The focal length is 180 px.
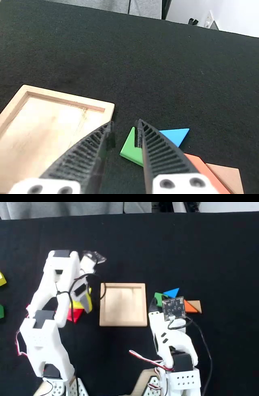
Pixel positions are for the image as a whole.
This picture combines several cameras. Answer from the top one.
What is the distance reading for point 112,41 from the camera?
1.106 feet

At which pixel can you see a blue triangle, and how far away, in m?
(175, 135), 0.220 m

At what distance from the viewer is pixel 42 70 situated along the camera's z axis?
0.891 feet

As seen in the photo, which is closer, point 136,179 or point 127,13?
point 136,179

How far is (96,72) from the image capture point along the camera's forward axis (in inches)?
11.06

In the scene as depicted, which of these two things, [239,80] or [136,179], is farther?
[239,80]

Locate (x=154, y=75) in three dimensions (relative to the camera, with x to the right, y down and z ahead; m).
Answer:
(0.044, -0.032, 0.291)

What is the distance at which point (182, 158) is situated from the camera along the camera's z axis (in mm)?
95

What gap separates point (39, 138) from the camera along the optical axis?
20.2cm

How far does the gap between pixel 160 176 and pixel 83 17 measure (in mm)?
376

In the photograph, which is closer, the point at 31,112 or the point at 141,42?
the point at 31,112

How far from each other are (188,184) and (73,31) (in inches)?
13.16

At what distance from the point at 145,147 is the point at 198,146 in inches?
5.46

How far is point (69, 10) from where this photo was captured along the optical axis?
393mm

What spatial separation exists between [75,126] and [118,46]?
0.175 m

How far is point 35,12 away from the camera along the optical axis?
0.376m

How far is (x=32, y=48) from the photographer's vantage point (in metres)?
0.302

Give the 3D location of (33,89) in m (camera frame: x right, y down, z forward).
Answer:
(-0.121, -0.007, 0.238)
